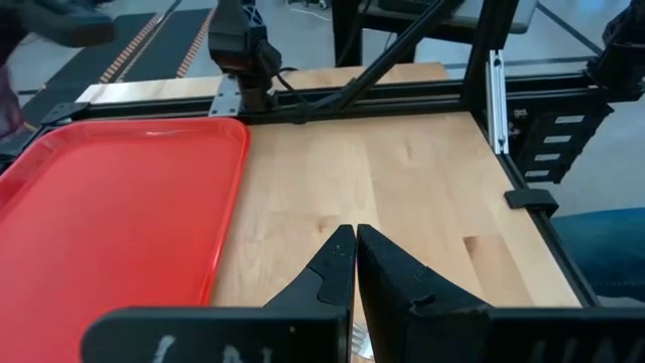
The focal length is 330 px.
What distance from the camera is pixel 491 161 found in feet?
1.536

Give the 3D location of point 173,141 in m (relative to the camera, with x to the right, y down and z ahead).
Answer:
(-0.252, -0.073, 0.542)

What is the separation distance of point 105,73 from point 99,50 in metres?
0.520

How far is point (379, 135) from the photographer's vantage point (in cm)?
52.5

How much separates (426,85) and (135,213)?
1.673 feet

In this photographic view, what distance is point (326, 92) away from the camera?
588mm

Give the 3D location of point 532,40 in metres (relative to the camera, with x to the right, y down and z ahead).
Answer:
(1.655, -1.152, 2.579)

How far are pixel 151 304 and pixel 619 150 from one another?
86.67 inches

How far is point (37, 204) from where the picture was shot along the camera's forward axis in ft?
1.507

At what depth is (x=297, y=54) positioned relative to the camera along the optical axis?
257.6 centimetres

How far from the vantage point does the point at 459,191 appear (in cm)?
43.2

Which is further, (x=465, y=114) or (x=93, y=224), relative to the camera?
(x=465, y=114)

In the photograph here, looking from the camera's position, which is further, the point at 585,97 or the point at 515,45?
the point at 515,45

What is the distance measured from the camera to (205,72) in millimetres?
2339

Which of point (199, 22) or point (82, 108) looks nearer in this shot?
point (82, 108)

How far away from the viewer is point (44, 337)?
330 mm

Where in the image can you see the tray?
(111, 211)

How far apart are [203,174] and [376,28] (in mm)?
552
